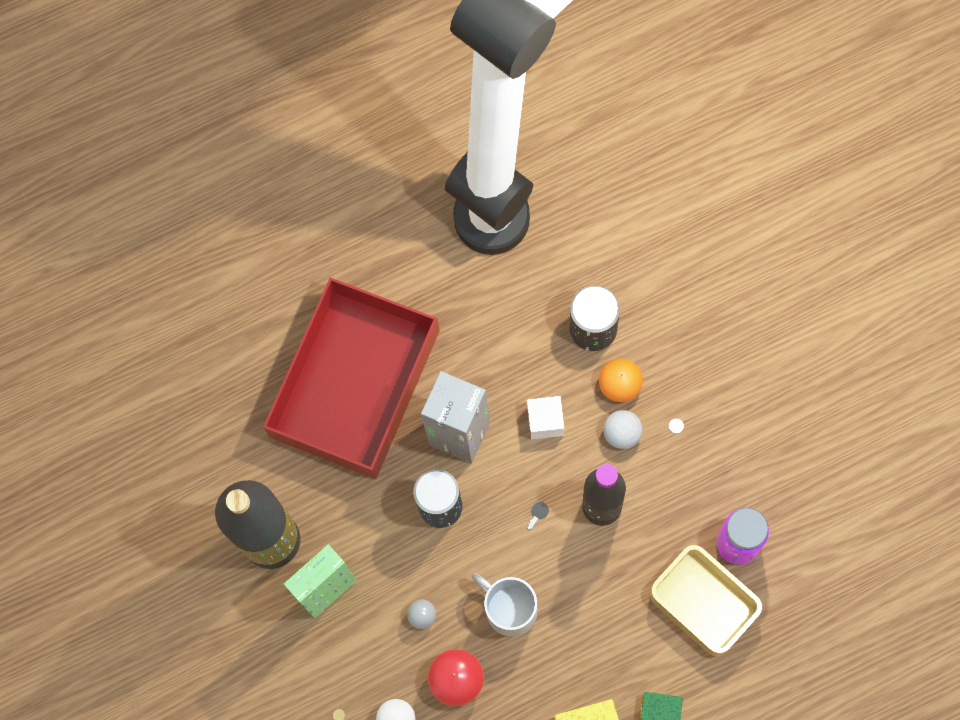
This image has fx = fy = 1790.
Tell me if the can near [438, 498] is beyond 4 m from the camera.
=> no
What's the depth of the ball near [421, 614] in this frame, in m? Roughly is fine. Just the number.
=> 2.6
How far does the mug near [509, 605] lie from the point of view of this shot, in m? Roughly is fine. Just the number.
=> 2.7
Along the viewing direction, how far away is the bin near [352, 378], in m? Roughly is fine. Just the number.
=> 2.8
